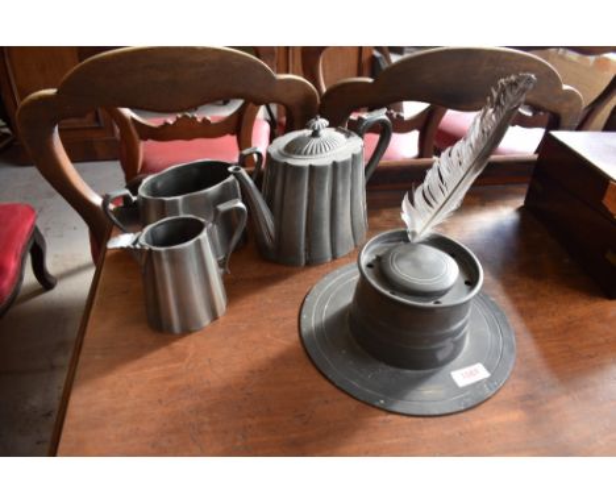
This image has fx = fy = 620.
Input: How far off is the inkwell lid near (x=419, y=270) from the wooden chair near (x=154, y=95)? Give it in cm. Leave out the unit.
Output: 48.4
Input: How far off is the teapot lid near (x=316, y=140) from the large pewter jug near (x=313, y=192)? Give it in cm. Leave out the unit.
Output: 6.3
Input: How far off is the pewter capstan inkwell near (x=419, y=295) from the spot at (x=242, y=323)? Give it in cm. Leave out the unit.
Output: 21.6
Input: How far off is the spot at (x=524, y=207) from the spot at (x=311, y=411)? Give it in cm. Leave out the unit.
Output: 49.2
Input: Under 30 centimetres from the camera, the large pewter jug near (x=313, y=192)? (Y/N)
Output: N
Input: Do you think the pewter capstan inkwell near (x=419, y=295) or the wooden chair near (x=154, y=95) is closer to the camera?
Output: pewter capstan inkwell
